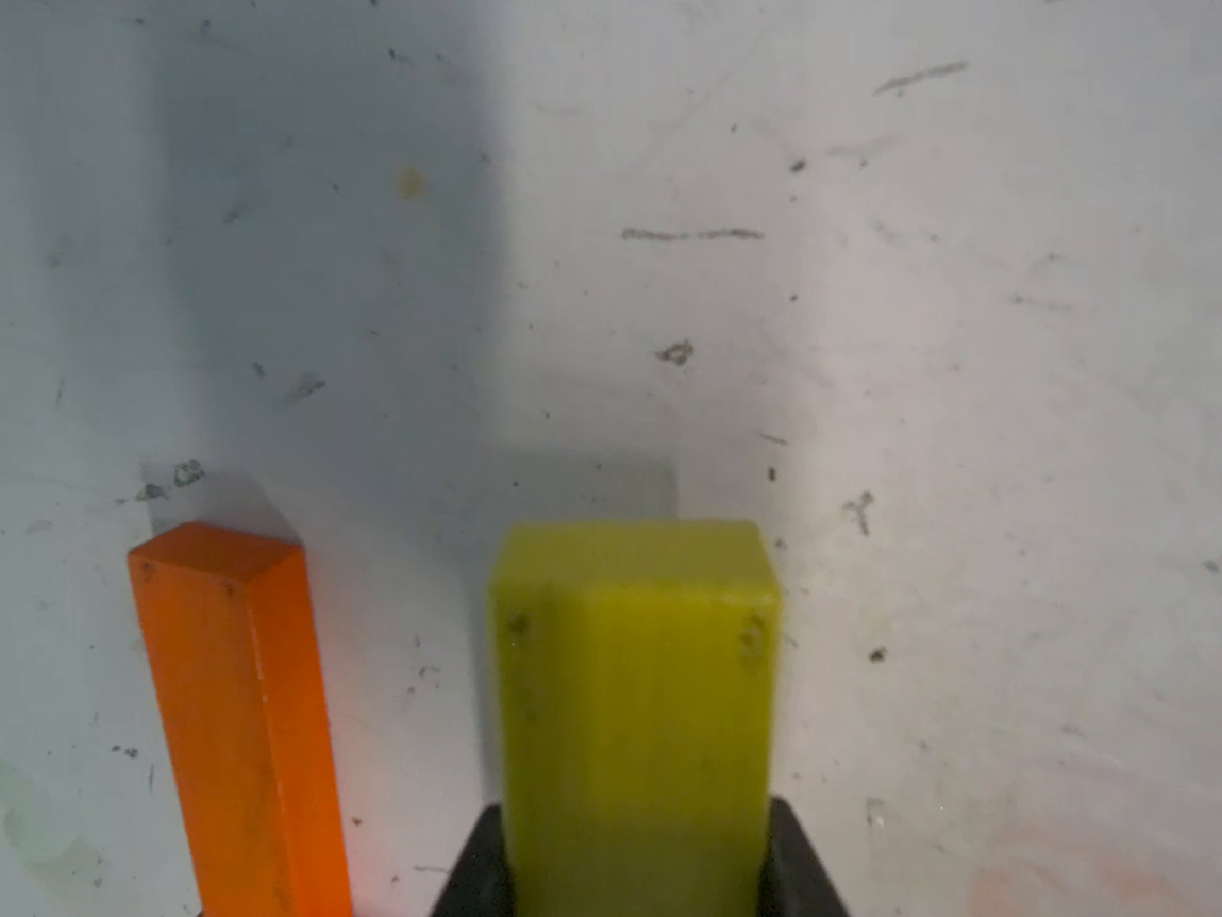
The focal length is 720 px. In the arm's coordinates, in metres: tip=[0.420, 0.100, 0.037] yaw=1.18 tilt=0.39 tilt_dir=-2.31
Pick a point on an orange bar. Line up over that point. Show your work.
Orange bar: pixel (218, 584)
Spot straight below the gripper: (625, 829)
Gap right in the picture ≈ -0.079 m
Gap up in the picture ≈ 0.013 m
Picture right, in the arm's axes = (cos(yaw), sin(yaw)) = (cos(1.18), sin(1.18)) = (0.381, 0.925)
Picture up, in the arm's axes = (-sin(yaw), cos(yaw)) = (-0.925, 0.381)
Move = gap right × picture right + gap up × picture up = -0.079 × (0.381, 0.925) + 0.013 × (-0.925, 0.381) = (-0.042, -0.068) m
New position = tip + move = (0.420, 0.100) + (-0.042, -0.068) = (0.378, 0.032) m
Length of the move = √((-0.042)² + (-0.068)²) = 0.080 m
Already lined up (within 0.02 m)? 0.080 ≥ 0.02, so no
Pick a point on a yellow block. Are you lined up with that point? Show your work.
Yellow block: pixel (636, 779)
Spot straight below the gripper: (625, 829)
Gap right in the picture ≈ 0.006 m
Gap up in the picture ≈ 0.021 m
Picture right, in the arm's axes = (cos(yaw), sin(yaw)) = (cos(1.18), sin(1.18)) = (0.381, 0.925)
Picture up, in the arm's axes = (-sin(yaw), cos(yaw)) = (-0.925, 0.381)
Move = gap right × picture right + gap up × picture up = 0.006 × (0.381, 0.925) + 0.021 × (-0.925, 0.381) = (-0.017, 0.014) m
New position = tip + move = (0.420, 0.100) + (-0.017, 0.014) = (0.403, 0.114) m
Length of the move = √((-0.017)² + 0.014²) = 0.022 m
Lined up (within 0.02 m)? 0.022 ≥ 0.02, so no
